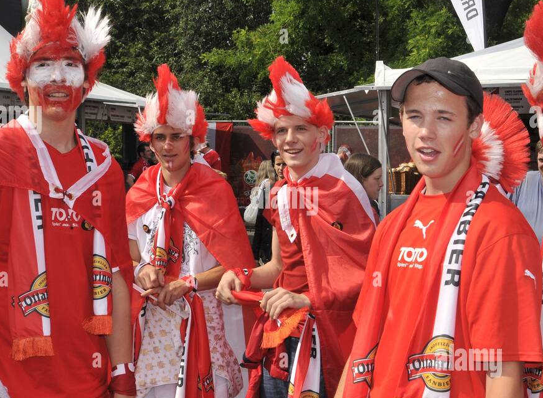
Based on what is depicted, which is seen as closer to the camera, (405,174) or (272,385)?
(272,385)

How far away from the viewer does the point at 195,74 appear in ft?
77.7

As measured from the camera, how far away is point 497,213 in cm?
224

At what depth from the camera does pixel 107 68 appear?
91.5ft

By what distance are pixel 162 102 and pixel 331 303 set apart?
169 centimetres

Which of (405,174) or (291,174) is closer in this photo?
(291,174)

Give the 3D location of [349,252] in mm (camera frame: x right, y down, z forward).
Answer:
(377, 260, 3947)

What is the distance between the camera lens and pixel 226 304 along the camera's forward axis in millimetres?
4782

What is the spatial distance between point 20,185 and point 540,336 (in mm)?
1699

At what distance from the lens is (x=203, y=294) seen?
15.3 ft

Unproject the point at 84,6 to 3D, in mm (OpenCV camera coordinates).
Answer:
(-6597, -6801, 29217)

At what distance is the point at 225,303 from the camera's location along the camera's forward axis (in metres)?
4.54

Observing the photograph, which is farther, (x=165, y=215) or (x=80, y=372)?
(x=165, y=215)

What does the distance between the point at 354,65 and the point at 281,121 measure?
16.5 m

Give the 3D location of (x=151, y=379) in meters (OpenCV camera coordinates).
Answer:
(-0.67, 1.00, 4.53)

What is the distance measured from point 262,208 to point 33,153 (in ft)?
29.7

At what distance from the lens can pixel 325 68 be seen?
65.8 ft

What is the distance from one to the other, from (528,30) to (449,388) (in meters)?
1.37

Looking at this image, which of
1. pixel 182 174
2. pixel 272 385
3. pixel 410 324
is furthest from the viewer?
pixel 182 174

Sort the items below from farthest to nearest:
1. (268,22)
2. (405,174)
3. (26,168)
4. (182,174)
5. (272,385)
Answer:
(268,22), (405,174), (182,174), (272,385), (26,168)

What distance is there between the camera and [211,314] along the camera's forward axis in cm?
468

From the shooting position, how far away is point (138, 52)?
2676 centimetres

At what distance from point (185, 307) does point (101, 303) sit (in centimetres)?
177
